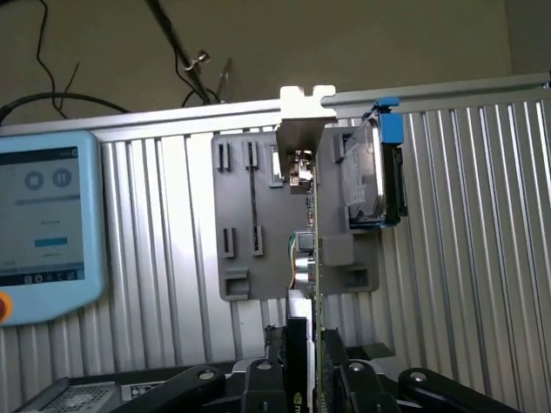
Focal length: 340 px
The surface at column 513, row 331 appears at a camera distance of 44.7 centimetres.
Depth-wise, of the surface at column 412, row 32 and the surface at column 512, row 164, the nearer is the surface at column 512, row 164.
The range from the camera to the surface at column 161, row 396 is 9.0 centimetres.
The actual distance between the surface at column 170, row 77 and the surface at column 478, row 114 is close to 115.1 centimetres.
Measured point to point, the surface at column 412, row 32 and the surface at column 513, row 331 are 126.2 centimetres apart.
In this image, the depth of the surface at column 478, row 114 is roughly 46.7 centimetres.
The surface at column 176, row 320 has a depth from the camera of 44.3 centimetres.
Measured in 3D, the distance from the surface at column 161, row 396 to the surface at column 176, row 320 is 37.9 centimetres.
